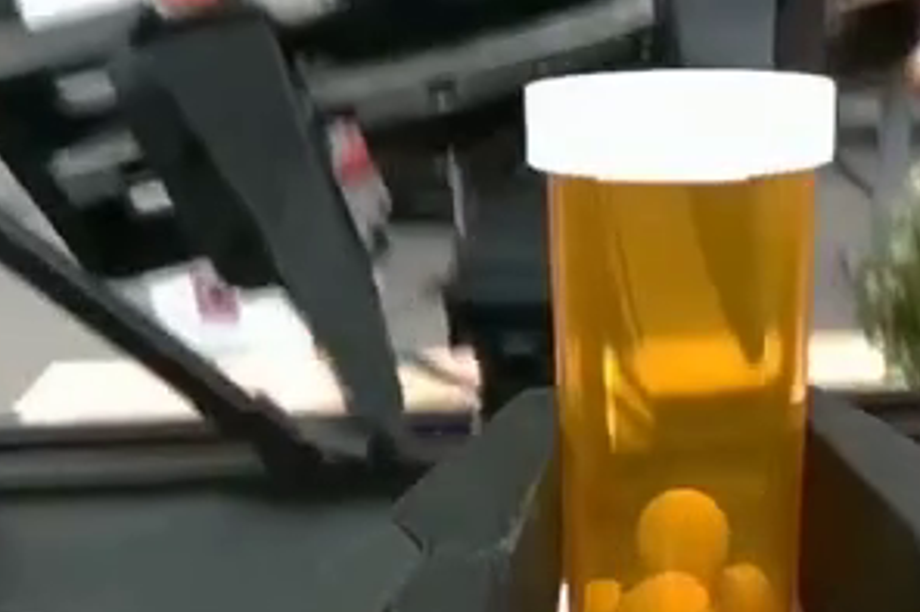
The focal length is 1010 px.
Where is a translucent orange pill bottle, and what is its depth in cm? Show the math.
Pixel: (682, 411)
Edges: (557, 417), (806, 417)
Apparent span = 806 - 557 = 249 px
True span: about 2.2 cm
Distance from the camera = focal length * true span / apparent span = 1010 * 2.2 / 249 = 8.9 cm
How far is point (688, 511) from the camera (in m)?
0.087
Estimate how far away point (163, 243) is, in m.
0.205
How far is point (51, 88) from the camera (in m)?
0.180
